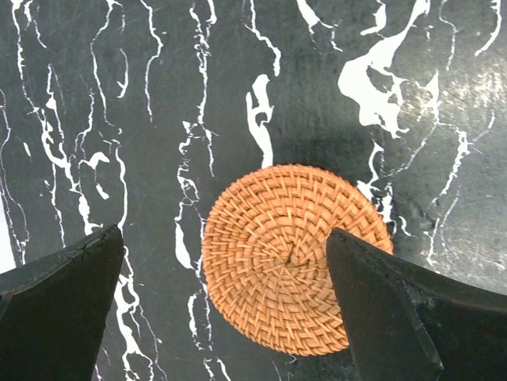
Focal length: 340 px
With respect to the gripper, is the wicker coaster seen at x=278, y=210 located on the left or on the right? right
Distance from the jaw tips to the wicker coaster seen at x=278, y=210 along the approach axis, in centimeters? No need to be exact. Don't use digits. two centimetres
